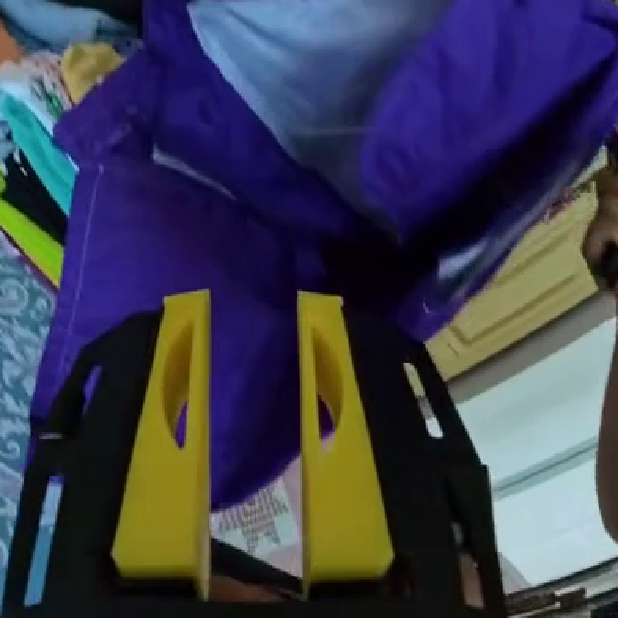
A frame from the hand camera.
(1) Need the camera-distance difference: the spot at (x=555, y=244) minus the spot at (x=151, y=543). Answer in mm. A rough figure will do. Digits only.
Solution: 1454
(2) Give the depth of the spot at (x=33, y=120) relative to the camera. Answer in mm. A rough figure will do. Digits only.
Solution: 382
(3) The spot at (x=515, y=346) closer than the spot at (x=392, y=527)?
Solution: nope
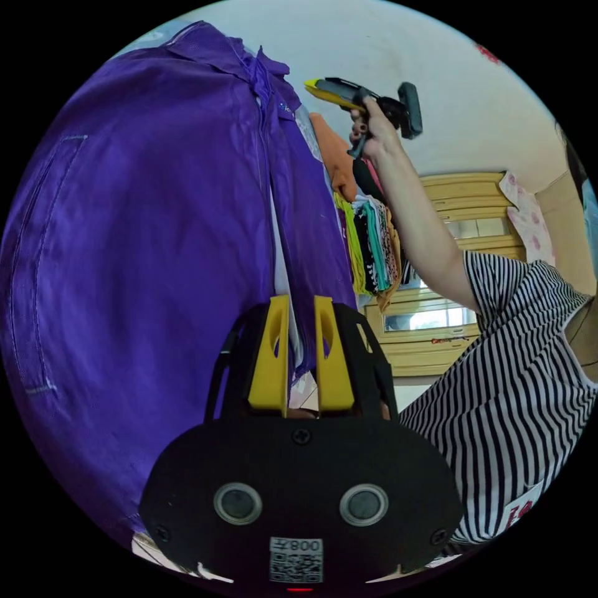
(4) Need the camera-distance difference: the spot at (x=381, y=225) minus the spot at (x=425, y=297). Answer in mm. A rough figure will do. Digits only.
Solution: -882
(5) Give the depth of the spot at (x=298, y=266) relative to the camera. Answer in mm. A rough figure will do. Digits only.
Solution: 273
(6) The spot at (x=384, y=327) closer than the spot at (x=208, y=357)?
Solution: nope
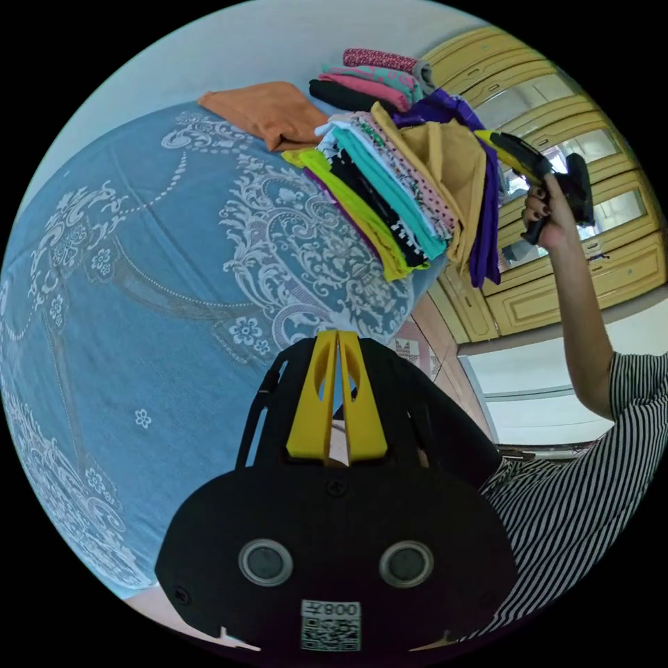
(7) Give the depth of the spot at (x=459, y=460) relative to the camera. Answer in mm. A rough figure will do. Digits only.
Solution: 257
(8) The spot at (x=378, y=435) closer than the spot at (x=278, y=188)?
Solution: yep
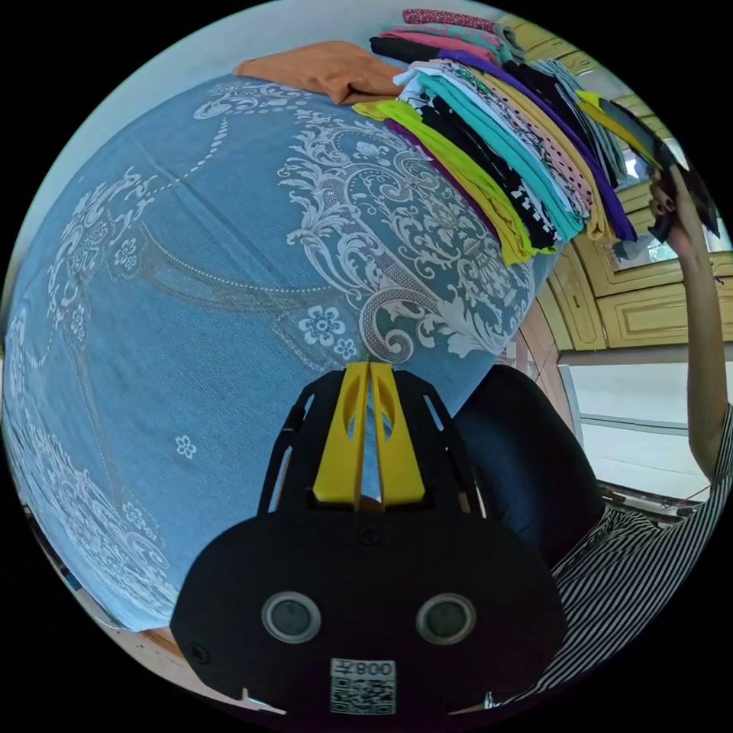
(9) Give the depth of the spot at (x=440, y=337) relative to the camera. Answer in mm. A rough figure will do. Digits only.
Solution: 231
